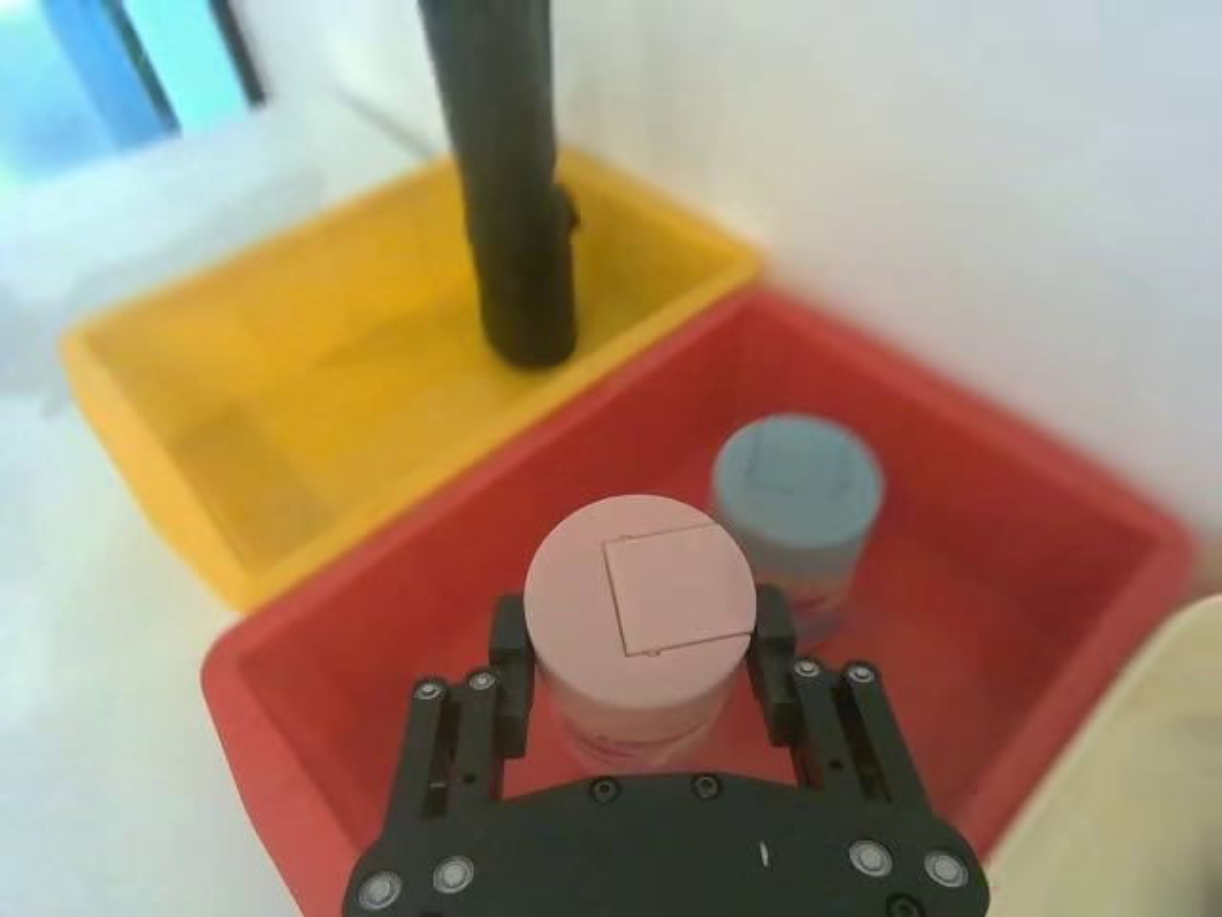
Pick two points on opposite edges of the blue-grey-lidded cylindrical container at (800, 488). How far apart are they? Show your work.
Physical size ~ 5.3 cm
Edge pixels: (754, 424), (852, 572)
Size in the image = sqrt((852 - 754)**2 + (572 - 424)**2) = 178 px
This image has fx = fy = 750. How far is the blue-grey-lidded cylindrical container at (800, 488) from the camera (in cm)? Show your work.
Distance = focal length * physical size / size in the image = 750 * 5.3 / 178 = 22.3 cm
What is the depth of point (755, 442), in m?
0.23
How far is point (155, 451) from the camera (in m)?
0.26
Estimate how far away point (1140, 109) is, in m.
0.19
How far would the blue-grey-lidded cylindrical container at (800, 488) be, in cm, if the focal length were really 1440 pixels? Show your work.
Distance = focal length * physical size / size in the image = 1440 * 5.3 / 178 = 42.9 cm
